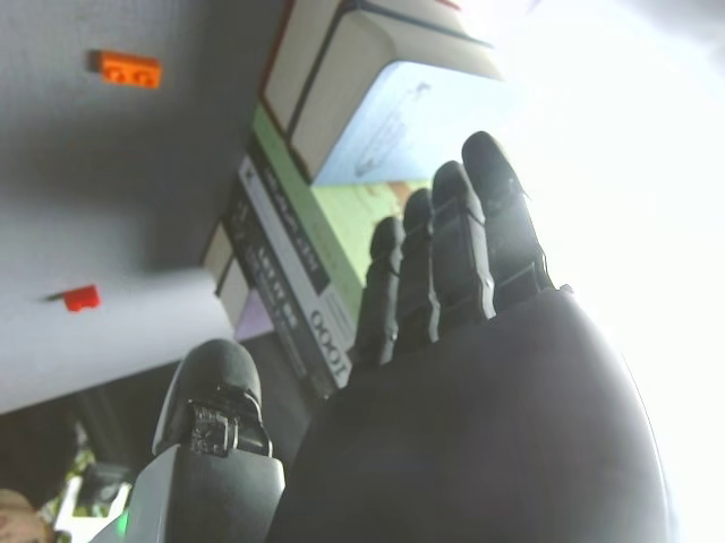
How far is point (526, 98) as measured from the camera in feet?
0.908

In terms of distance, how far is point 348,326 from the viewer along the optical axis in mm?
211

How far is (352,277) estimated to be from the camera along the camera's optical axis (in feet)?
0.681

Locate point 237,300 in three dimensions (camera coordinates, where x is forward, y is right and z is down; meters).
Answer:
(0.373, -0.151, 0.011)

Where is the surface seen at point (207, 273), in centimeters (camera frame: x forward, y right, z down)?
(45.4, -21.9, -1.9)

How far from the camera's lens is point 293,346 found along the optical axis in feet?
0.863

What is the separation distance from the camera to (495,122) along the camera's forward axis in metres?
0.282

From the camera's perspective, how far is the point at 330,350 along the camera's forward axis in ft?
0.747

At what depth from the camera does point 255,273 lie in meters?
0.316

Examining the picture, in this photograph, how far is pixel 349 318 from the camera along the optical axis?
211 mm

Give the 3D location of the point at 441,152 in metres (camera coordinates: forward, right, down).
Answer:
(0.277, 0.040, -0.102)

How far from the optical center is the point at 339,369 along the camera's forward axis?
0.221 metres
